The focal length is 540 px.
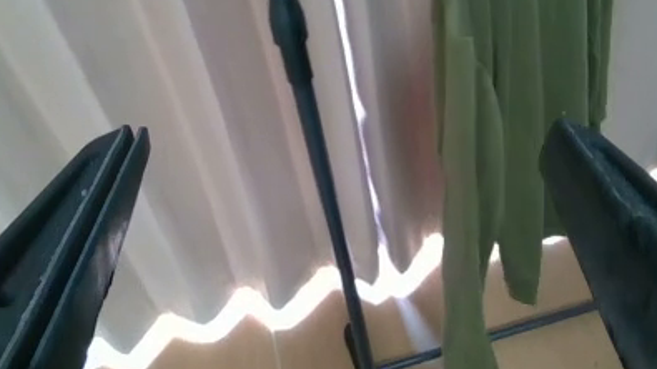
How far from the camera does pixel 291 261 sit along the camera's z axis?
1.130 metres

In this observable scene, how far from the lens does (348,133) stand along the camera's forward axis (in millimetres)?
961

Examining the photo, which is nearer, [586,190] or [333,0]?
[586,190]

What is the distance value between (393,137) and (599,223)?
84.1 cm

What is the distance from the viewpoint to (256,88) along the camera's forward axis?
860 mm

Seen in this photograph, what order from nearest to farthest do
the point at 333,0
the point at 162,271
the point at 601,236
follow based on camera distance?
the point at 601,236 < the point at 333,0 < the point at 162,271

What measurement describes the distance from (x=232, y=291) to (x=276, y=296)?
107 millimetres

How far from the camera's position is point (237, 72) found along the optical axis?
32.86 inches

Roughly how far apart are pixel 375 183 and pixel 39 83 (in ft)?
1.989

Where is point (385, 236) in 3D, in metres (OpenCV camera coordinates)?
(0.116, 0.109, 1.155)

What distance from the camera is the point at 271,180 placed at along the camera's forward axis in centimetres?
97.6

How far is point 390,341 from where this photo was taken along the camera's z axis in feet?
3.801

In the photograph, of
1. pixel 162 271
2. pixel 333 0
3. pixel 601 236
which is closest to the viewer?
pixel 601 236

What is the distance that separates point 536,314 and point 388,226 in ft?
1.160

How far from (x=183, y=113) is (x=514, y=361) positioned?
78.6 cm

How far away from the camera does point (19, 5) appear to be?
0.717 metres

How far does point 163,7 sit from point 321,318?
2.499 feet

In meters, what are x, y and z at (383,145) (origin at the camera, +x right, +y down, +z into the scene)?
(0.097, -0.072, 0.985)

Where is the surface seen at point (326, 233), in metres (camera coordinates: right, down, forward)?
(-0.006, 0.098, 1.099)

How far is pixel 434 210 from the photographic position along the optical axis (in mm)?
1126

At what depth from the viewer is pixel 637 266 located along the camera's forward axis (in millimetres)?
132

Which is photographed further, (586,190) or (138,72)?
(138,72)

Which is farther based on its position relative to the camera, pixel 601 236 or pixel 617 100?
pixel 617 100
